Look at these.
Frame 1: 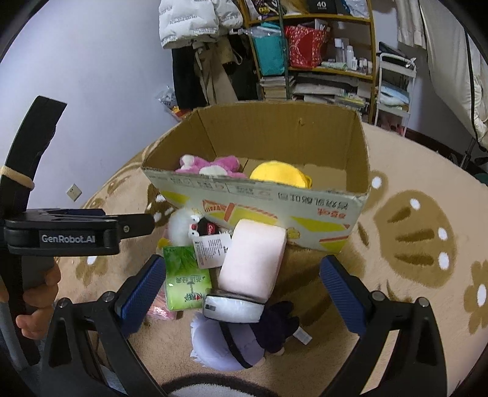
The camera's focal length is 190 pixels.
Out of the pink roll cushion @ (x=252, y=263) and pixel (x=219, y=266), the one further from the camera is pixel (x=219, y=266).
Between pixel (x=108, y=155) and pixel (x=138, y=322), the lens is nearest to pixel (x=138, y=322).
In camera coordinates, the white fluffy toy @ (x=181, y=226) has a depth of 22.4 cm.
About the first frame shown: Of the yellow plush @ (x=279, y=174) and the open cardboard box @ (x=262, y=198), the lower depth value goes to the open cardboard box.
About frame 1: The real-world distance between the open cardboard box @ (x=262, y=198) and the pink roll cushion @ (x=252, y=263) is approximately 6.0 cm.
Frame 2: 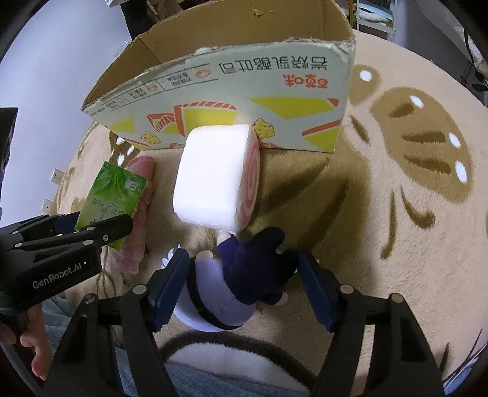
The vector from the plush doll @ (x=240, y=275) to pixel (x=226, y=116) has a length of 11.2 cm.
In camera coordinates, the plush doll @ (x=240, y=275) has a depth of 10.8 cm.
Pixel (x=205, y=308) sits 10.0 cm from the camera.
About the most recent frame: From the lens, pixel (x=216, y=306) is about 10.1 cm away.
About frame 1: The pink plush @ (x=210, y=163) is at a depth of 26.9 cm.
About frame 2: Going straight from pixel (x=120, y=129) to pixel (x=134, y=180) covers 7.1 cm.
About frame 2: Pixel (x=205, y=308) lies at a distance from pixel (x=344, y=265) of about 10.7 cm.
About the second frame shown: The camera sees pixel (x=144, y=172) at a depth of 19.4 cm.
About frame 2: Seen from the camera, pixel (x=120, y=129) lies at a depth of 16.6 cm.
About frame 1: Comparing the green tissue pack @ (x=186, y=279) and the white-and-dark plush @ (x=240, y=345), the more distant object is the green tissue pack.
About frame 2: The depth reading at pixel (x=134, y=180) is 15.5 cm.
